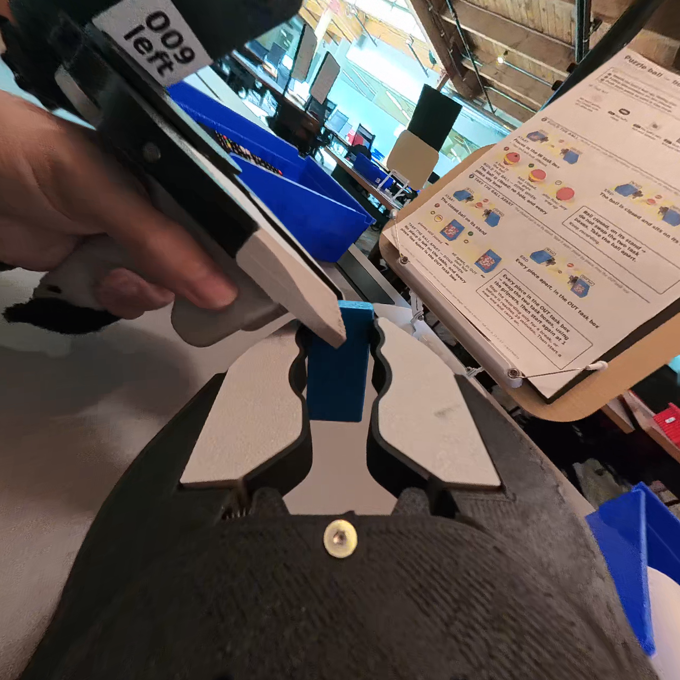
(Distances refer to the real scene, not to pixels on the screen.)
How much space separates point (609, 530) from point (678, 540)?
118 millimetres

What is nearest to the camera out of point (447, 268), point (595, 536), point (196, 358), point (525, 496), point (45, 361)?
point (525, 496)

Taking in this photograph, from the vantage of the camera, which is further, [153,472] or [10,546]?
[10,546]

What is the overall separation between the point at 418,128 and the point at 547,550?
86.02 inches

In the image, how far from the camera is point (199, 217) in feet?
0.313

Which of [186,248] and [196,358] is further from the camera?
[196,358]

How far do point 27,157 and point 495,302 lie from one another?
0.384 m

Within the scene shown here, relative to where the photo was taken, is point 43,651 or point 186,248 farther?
point 186,248

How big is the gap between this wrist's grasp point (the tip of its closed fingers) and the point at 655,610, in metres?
0.331

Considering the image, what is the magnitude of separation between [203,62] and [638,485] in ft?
1.705

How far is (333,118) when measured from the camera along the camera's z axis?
4973 mm

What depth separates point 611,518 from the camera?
0.905 ft

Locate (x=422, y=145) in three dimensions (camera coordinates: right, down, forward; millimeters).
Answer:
(501, -1183, 1737)

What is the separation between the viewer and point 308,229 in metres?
0.414

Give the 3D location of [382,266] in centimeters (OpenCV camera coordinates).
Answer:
(32.4, -56.0, 216.5)

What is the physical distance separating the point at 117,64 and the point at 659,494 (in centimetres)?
381.2

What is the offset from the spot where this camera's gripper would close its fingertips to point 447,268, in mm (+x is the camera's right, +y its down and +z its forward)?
(138, -84, 223)

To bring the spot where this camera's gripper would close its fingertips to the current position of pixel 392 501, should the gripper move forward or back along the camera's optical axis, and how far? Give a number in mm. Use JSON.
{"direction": "forward", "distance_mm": 88}

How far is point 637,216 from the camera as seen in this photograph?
1.085ft

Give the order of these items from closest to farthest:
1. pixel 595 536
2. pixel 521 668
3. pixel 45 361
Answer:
pixel 521 668 → pixel 45 361 → pixel 595 536

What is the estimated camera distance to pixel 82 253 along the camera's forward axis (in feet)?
0.406

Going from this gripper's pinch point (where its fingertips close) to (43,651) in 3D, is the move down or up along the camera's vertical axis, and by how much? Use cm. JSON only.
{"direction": "down", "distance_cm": 5.3}

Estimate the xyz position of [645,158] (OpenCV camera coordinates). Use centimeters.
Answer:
(37.4, -22.3, 34.9)

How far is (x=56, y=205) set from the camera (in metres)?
0.102

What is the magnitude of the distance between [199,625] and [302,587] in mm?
15

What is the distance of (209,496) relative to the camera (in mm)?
60

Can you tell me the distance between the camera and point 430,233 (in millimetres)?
388
